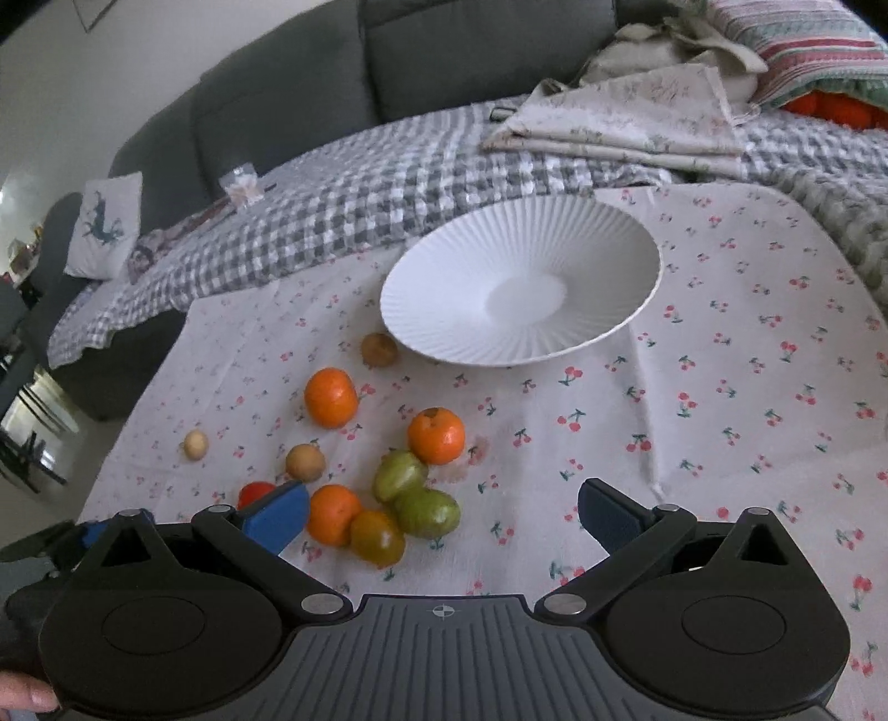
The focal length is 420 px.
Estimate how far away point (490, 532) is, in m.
0.206
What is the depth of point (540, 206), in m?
0.350
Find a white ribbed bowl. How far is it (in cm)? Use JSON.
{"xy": [519, 281], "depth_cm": 33.6}
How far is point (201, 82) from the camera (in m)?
0.880
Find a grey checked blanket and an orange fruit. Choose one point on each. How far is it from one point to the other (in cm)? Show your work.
Grey checked blanket: pixel (387, 183), depth: about 46.8 cm
Orange fruit: pixel (436, 434), depth: about 23.7 cm
Gap in the image plane: about 28.4 cm
Depth gap = 46.8 - 23.7 = 23.1 cm
Straight-line distance = sqrt(gap in the image plane^2 + depth gap^2) = sqrt(28.4^2 + 23.1^2) = 36.6 cm
